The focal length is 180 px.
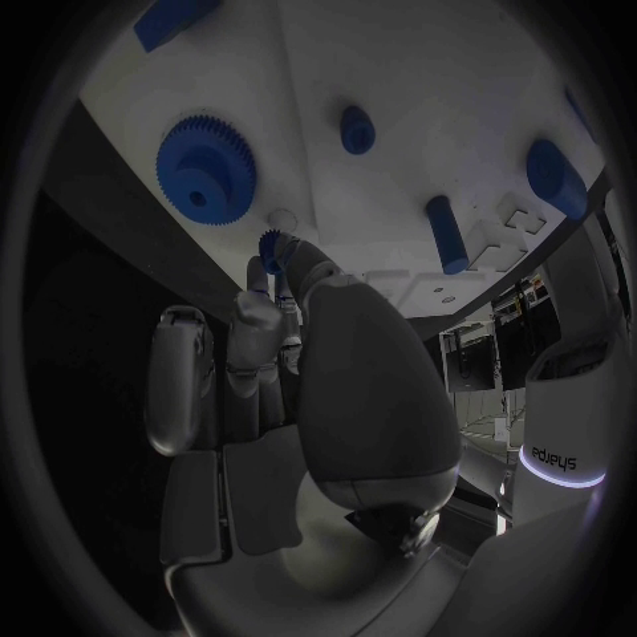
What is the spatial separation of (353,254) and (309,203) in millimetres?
66

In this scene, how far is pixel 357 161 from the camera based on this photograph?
0.08 meters

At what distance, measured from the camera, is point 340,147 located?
7.0cm

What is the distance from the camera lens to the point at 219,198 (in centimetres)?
8.2

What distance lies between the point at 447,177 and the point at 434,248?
8.7 cm

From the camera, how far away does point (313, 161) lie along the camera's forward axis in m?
0.08

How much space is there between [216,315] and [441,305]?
0.41 metres

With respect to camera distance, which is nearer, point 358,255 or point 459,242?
point 459,242

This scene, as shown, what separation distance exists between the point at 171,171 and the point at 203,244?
0.08 meters

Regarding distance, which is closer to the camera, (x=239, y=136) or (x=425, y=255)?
(x=239, y=136)

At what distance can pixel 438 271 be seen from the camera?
18.2 centimetres

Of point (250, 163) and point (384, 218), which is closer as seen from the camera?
point (250, 163)

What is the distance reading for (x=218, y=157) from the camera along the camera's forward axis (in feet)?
0.22

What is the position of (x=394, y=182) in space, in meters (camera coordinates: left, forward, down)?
(-0.045, 0.084, -0.061)

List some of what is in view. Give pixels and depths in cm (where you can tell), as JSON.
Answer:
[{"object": "larger blue gear", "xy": [206, 162], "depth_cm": 6.5}, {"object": "small blue gear", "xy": [272, 244]}]

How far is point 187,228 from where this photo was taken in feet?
0.41

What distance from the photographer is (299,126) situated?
7.0cm

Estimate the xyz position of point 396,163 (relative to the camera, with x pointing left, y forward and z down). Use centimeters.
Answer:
(-4.2, 7.4, -6.4)
